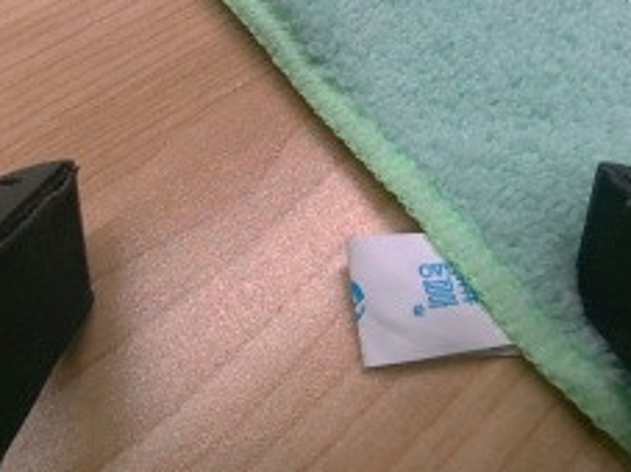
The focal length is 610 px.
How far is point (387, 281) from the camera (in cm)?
10.2
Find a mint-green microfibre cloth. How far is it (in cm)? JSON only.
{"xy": [526, 26], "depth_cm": 12.5}
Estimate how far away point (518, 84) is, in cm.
11.9
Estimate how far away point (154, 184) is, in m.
0.11
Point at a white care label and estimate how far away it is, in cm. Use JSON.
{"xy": [423, 320], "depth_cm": 9.9}
